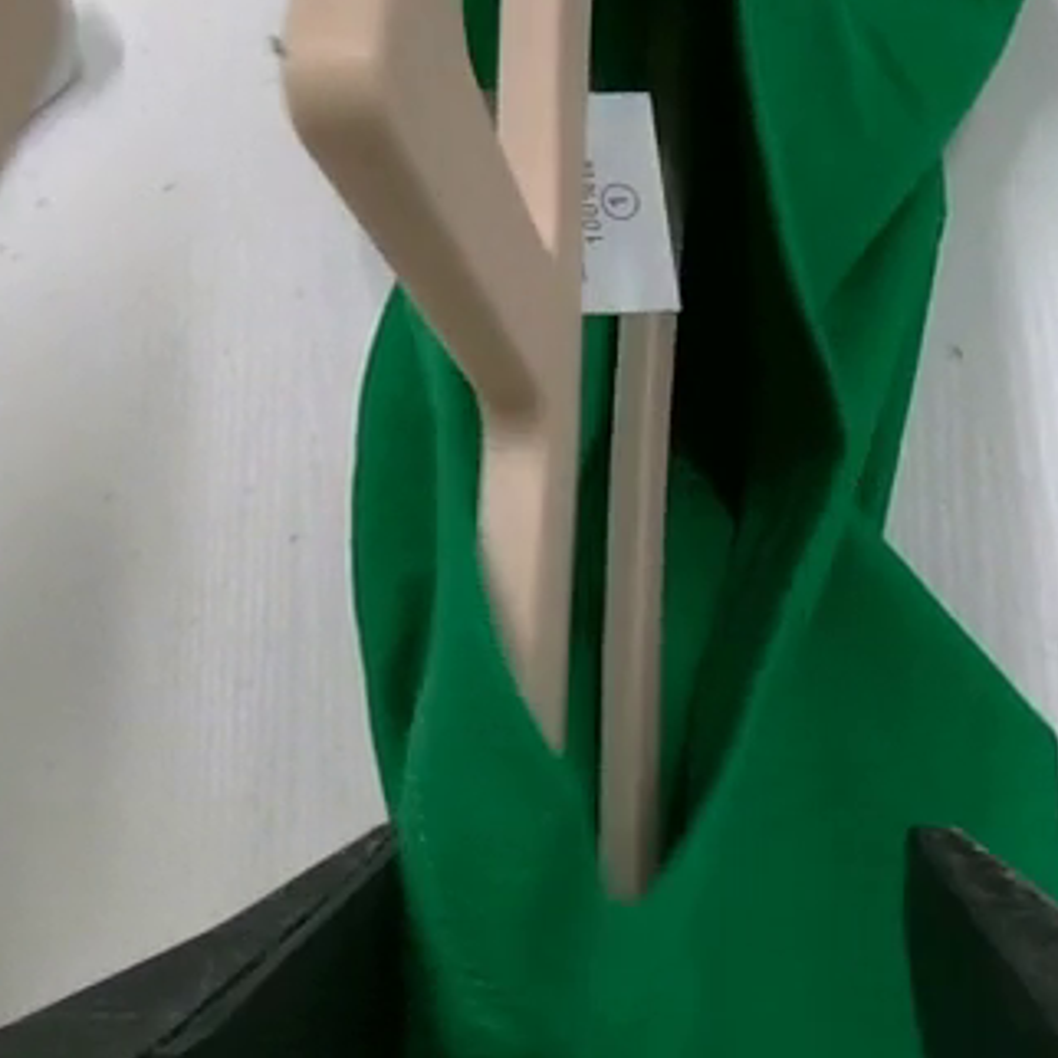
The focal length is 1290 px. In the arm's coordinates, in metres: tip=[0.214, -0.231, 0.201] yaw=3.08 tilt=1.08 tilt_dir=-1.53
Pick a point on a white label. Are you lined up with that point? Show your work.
White label: pixel (625, 205)
Going straight down, the gripper lands at: (811, 898)
Gap right in the image ≈ -0.003 m
Gap up in the image ≈ 0.083 m
Image right, in the arm's axes = (cos(yaw), sin(yaw)) = (cos(3.08), sin(3.08)) = (-0.998, 0.062)
Image up, in the arm's axes = (-sin(yaw), cos(yaw)) = (-0.062, -0.998)
Move = gap right × image right + gap up × image up = -0.003 × (-0.998, 0.062) + 0.083 × (-0.062, -0.998) = (-0.002, -0.083) m
Target = tip + move = (0.214, -0.231) + (-0.002, -0.083) = (0.212, -0.314) m
Distance to move = √((-0.002)² + (-0.083)²) = 0.083 m
Lined up (within 0.02 m)? 0.083 ≥ 0.02, so no
